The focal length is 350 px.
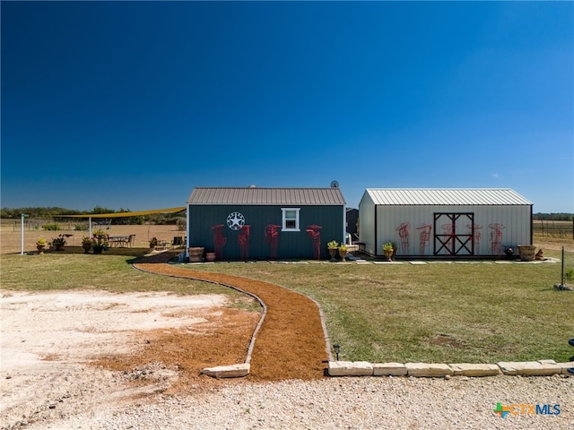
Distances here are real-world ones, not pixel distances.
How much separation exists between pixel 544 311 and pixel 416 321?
263cm

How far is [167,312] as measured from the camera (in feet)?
21.8

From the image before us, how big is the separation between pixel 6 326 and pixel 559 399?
25.0 ft

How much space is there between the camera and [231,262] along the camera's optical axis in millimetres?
14344

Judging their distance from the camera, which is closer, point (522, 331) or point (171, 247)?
point (522, 331)

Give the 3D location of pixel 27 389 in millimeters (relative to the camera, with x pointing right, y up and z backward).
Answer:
(-2719, -1827, -3680)

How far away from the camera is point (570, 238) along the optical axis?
26.9 m

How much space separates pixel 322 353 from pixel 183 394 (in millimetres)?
1800

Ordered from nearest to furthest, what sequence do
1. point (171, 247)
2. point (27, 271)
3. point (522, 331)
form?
point (522, 331), point (27, 271), point (171, 247)

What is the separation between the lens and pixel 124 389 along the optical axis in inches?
143

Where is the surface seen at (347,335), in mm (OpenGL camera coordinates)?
(893, -1780, -5184)

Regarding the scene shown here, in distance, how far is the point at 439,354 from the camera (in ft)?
14.6

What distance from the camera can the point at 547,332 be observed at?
207 inches

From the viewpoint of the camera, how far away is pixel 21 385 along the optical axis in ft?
12.3

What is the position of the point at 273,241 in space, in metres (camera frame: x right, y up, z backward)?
(-0.60, -1.14, -15.15)

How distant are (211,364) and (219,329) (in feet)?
4.64

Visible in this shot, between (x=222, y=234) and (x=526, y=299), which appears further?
(x=222, y=234)

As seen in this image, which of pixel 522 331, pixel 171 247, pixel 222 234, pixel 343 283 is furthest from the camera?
pixel 171 247

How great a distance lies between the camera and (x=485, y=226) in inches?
622

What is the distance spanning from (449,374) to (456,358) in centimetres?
49

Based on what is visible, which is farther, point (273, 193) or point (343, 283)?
point (273, 193)

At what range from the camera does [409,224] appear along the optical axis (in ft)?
51.7

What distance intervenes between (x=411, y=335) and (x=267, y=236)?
10.4 metres
